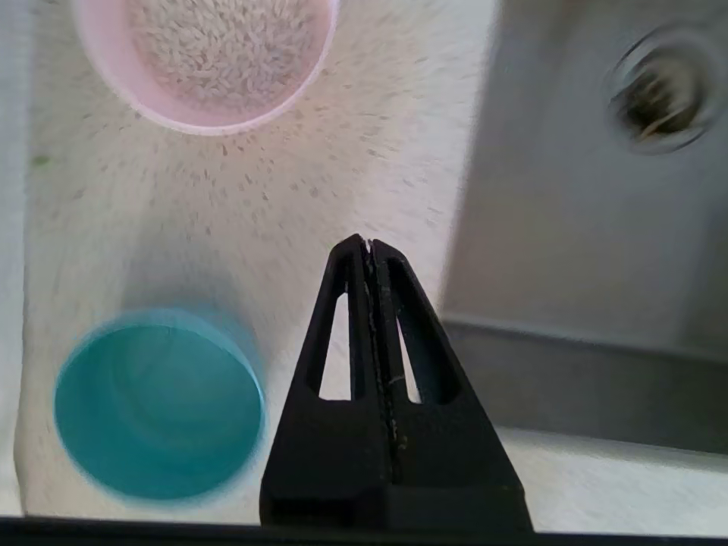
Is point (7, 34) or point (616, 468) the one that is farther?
point (616, 468)

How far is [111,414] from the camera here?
29.0cm

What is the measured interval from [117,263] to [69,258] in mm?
30

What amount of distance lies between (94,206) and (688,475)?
0.437 m

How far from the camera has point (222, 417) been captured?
31.0 cm

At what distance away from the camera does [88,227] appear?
0.284 metres

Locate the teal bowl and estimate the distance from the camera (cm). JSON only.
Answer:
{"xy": [158, 406], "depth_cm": 30.4}

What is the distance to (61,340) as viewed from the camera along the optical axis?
0.292 m

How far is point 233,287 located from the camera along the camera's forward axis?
301 millimetres

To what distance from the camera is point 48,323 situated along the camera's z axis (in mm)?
289

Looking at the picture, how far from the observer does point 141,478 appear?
0.278 m

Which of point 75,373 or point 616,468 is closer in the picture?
point 75,373

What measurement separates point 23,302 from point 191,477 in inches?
5.93

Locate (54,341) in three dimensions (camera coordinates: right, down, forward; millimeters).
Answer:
(-197, 44, 291)

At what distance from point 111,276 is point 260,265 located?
0.093 m

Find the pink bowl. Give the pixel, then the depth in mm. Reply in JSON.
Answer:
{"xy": [205, 61], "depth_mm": 271}

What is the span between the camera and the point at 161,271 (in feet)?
0.964

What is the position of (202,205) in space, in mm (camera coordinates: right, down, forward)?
(-100, -41, 290)
